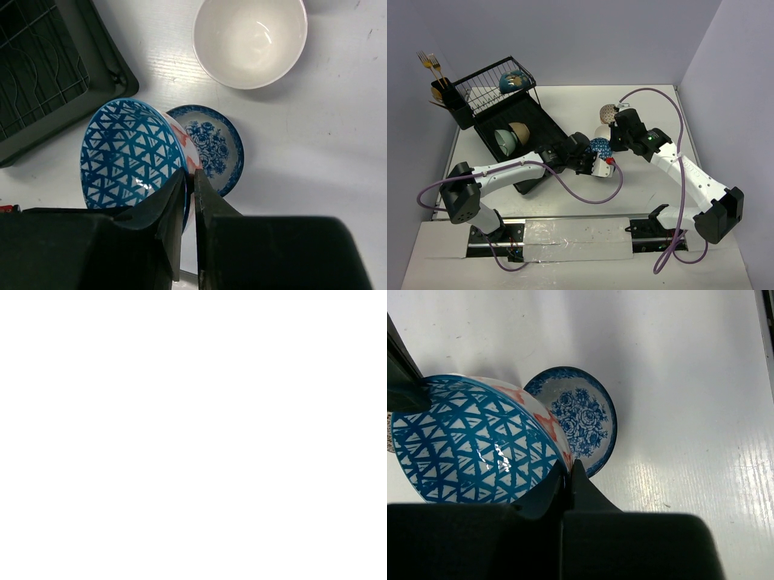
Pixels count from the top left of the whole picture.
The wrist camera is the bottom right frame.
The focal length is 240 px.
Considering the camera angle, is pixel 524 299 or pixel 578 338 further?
pixel 524 299

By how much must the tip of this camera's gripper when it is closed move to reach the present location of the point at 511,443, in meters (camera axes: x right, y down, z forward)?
(-0.044, -0.012, 0.023)

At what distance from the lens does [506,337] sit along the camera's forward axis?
32.6 cm

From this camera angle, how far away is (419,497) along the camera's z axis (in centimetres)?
43.5

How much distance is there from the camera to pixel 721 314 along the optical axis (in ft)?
0.734

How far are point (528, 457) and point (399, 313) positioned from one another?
0.438m

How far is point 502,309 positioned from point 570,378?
0.170 meters

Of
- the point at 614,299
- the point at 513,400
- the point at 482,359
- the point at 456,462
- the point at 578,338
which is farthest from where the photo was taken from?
the point at 482,359

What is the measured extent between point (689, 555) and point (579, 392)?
247 mm

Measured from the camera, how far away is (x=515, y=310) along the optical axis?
12.48 inches

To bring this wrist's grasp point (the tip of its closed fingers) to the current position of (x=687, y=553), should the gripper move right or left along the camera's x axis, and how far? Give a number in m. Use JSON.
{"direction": "right", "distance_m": 0.020}

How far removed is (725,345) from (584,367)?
0.147 m

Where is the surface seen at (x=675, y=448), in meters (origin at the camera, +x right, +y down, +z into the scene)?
(0.101, 0.013, 0.251)

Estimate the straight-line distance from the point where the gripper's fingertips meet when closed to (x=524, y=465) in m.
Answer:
0.042

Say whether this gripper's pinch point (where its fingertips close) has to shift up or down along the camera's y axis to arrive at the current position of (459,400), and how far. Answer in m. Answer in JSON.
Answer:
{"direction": "up", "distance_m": 0.041}

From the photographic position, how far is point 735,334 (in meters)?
0.221

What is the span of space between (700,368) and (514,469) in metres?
0.202

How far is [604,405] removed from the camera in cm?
25.3

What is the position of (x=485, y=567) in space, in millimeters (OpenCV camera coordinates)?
(-12, 17, 30)

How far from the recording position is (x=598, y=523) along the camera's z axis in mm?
33

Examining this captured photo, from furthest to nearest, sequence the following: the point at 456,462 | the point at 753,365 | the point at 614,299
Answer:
the point at 614,299, the point at 753,365, the point at 456,462

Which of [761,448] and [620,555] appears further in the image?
[761,448]

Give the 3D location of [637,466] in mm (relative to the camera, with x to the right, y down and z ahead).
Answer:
(65, 34, 269)

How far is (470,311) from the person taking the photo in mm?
348

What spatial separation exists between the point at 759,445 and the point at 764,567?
0.392ft

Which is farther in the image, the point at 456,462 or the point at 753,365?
the point at 753,365

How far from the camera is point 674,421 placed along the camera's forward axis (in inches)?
9.79
